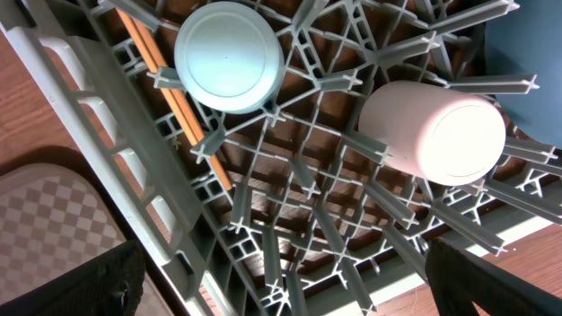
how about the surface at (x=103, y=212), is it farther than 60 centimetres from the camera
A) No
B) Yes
A)
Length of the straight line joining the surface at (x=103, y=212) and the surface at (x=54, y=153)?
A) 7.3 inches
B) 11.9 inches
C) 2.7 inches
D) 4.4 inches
C)
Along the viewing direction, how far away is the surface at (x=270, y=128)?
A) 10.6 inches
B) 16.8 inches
A)
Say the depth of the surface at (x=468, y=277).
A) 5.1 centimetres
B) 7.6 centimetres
B)
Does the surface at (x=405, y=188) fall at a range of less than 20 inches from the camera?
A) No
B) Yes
B)
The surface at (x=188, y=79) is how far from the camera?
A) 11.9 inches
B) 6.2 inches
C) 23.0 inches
B)
